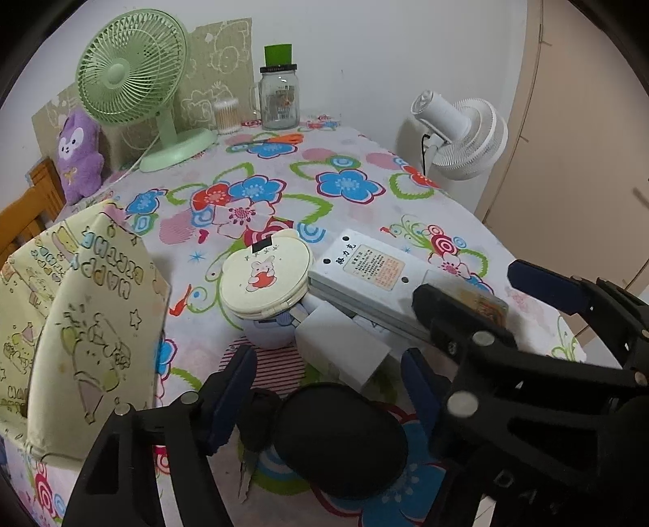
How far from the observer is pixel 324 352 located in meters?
0.12

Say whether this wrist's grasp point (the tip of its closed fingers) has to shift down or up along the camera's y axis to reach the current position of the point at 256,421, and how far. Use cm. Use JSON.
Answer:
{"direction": "down", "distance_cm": 4.5}

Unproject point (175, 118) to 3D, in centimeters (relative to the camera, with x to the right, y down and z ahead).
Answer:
(-35.1, -38.1, 40.2)

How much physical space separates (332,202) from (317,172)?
74 mm

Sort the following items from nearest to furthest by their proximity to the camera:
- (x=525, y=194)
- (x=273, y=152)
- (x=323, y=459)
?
(x=323, y=459) < (x=273, y=152) < (x=525, y=194)

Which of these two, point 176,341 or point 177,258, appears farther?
point 177,258

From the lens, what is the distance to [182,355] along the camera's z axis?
150 mm

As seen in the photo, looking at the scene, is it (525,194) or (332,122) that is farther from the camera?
(525,194)

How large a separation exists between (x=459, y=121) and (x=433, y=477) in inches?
28.95

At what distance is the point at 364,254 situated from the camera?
0.475 feet

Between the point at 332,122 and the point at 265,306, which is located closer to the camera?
the point at 265,306

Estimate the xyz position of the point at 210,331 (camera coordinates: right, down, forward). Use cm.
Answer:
(-8.3, 3.5, 16.3)

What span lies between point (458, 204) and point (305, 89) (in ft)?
1.61

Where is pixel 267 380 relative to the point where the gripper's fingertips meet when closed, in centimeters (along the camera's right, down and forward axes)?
(-3.7, 2.5, 1.4)

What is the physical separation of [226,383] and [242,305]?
3.07 inches

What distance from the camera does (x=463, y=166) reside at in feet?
1.75

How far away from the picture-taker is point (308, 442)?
108mm

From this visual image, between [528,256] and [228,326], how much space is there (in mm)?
1258

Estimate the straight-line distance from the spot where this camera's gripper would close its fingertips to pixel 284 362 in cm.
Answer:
3.7

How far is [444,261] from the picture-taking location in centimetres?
20.9

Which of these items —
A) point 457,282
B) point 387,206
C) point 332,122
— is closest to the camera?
point 457,282

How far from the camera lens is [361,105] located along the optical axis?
1.865 ft

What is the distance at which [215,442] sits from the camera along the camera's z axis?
6.1cm

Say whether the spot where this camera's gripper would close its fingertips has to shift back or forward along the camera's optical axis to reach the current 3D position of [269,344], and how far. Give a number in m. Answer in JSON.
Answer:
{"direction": "forward", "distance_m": 0.022}

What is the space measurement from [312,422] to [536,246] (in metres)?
1.21

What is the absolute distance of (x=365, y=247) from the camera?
0.15 meters

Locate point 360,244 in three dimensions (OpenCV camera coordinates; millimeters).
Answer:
(20, -24, 150)
